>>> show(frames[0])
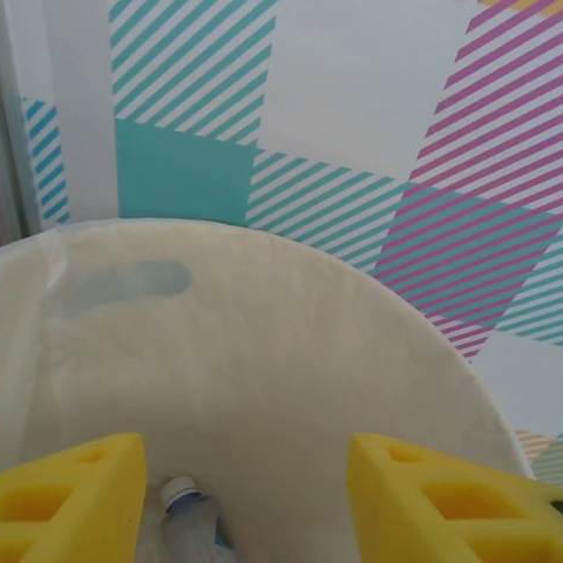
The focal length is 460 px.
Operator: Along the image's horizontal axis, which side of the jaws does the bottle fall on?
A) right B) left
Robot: B)
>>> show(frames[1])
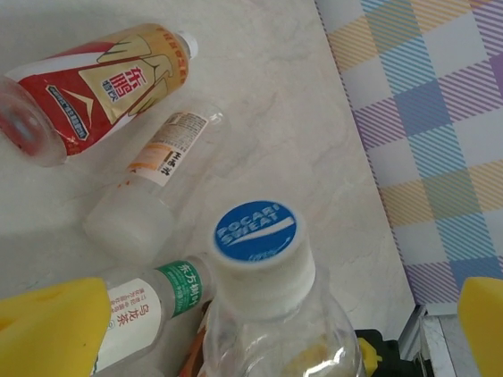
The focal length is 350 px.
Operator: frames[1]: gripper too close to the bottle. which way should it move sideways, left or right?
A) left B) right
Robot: B)
